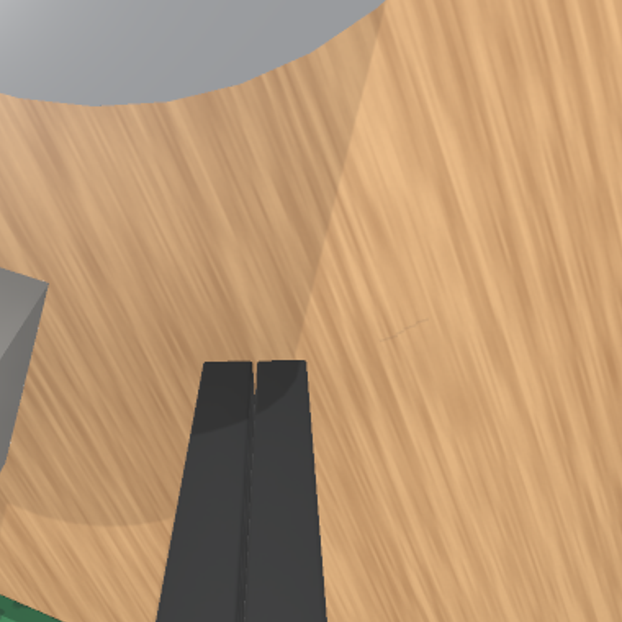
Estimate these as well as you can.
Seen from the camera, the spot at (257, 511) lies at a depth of 4.2 inches.
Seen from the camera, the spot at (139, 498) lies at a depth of 6.1 inches.
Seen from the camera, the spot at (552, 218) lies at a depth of 5.0 inches.
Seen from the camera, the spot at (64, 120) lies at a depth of 4.9 inches.
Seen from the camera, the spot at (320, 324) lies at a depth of 5.4 inches.
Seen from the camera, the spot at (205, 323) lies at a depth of 5.4 inches.
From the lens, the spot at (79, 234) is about 5.2 inches away.
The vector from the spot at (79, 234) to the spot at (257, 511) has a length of 2.0 inches.
